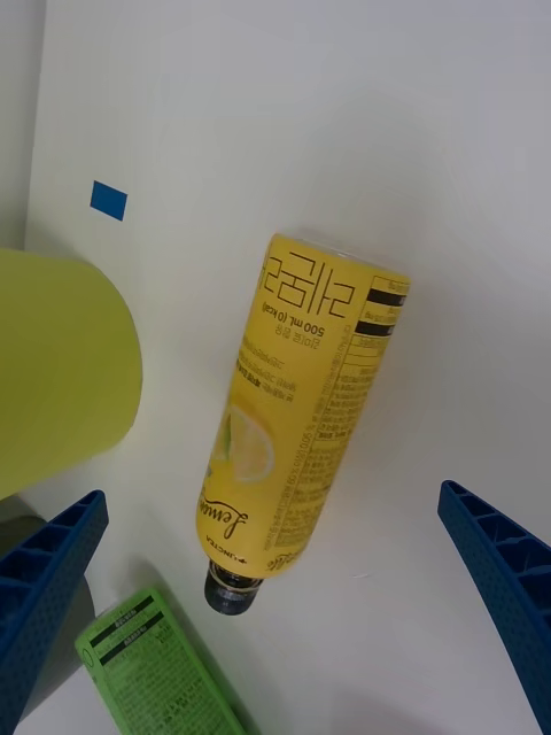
(1) Let me know whether the yellow bottle exceeds 120 millimetres in width.
Solution: No
